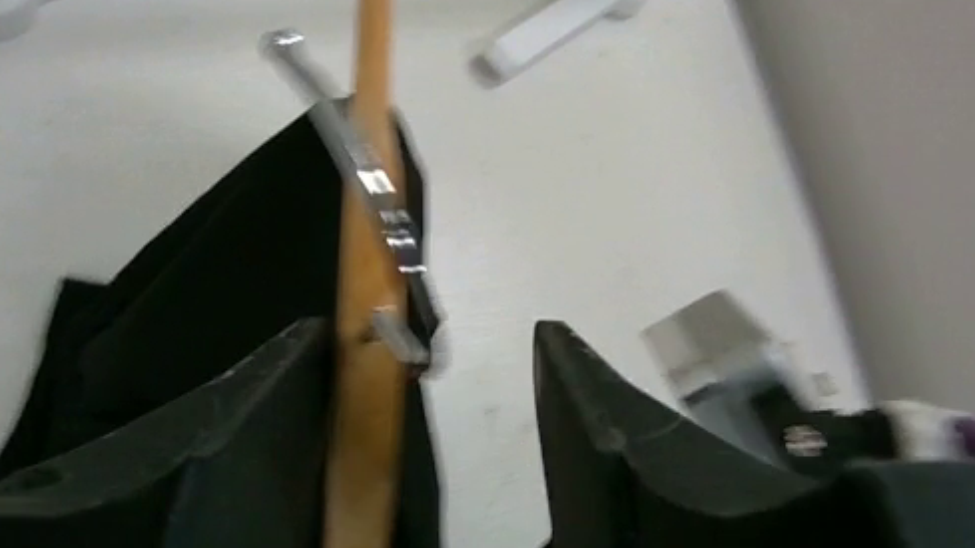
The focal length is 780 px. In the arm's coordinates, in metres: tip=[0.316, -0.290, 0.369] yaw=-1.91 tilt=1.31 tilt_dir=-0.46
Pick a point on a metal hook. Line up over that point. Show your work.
Metal hook: pixel (403, 341)
Going straight down, the gripper lands at: (206, 498)
Offset right in the picture ≈ -0.008 m, ignoring height (the point only appears right of the landing spot because of the viewpoint)
Offset up in the picture ≈ -0.002 m
Picture right, in the arm's axes = (cos(yaw), sin(yaw)) = (cos(-1.91), sin(-1.91)) = (-0.333, -0.943)
Picture up, in the arm's axes = (-sin(yaw), cos(yaw)) = (0.943, -0.333)
Move = offset right × picture right + offset up × picture up = -0.008 × (-0.333, -0.943) + (-0.002) × (0.943, -0.333) = (0.001, 0.008) m
Goal = tip + move = (0.316, -0.290) + (0.001, 0.008) = (0.317, -0.282) m
Distance to move = √(0.001² + 0.008²) = 0.008 m
Lined up to begin with (within 0.02 m)? 0.008 < 0.02, so yes
